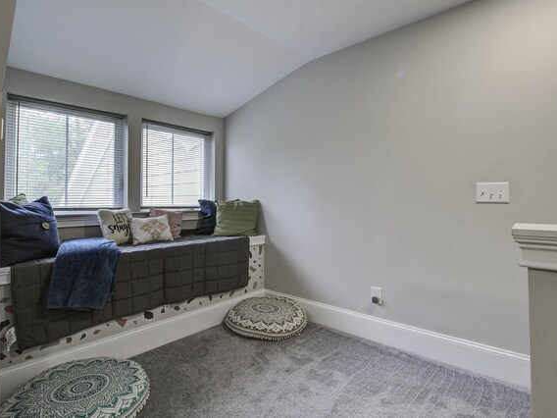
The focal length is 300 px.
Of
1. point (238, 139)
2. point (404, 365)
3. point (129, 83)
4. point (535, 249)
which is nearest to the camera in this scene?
point (535, 249)

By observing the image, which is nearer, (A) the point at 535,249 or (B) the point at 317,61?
(A) the point at 535,249

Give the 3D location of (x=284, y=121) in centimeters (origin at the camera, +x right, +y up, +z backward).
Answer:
(6, 83, -287)

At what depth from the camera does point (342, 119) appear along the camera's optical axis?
2.48m

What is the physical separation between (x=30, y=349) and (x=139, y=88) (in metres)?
2.08

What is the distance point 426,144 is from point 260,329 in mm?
1791

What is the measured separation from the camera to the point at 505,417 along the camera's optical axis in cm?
152

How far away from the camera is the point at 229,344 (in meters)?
2.25

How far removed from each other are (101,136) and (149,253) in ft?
4.03

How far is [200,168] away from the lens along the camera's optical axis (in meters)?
3.36

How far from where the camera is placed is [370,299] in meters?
2.36

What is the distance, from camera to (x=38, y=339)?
1.63m

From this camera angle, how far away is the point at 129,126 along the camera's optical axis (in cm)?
268

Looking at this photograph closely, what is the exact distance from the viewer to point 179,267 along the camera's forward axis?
232 cm

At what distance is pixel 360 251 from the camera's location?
2404 millimetres

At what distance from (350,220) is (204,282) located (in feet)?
4.29

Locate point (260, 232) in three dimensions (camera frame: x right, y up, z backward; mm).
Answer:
(-192, -238, -3101)

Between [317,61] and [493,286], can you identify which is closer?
[493,286]

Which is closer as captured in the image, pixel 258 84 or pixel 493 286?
pixel 493 286

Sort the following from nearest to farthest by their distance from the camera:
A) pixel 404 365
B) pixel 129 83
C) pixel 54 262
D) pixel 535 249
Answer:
pixel 535 249
pixel 54 262
pixel 404 365
pixel 129 83

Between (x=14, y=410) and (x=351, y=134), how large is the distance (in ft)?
8.48

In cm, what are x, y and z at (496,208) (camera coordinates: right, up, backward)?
(131, 0, -185)

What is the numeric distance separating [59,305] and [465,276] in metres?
2.45
